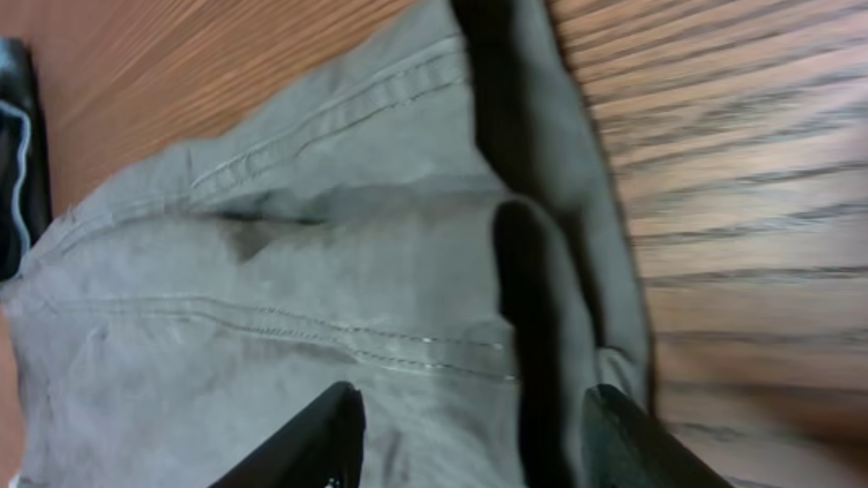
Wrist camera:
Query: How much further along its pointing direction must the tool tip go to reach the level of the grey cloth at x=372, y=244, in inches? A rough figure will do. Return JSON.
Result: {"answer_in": 2}
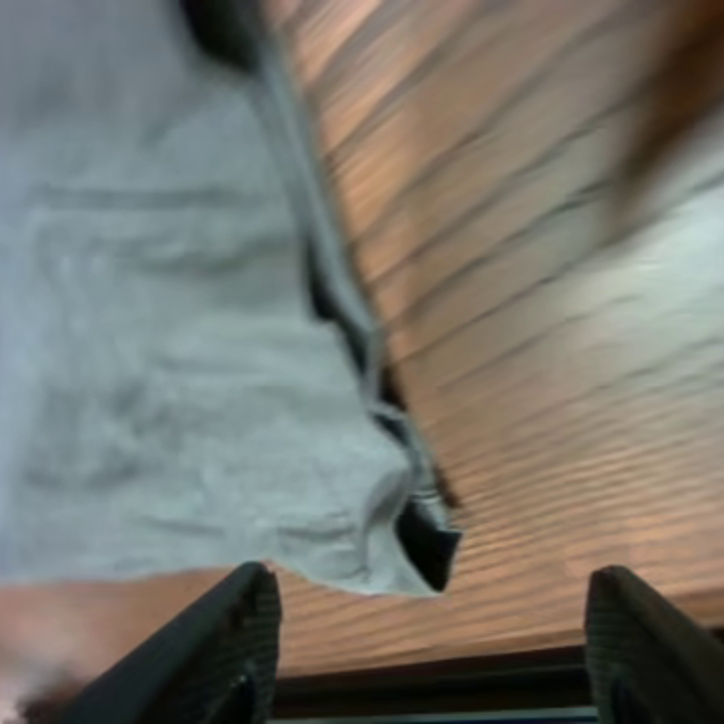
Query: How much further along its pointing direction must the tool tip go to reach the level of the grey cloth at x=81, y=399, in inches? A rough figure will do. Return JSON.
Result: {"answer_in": 3}
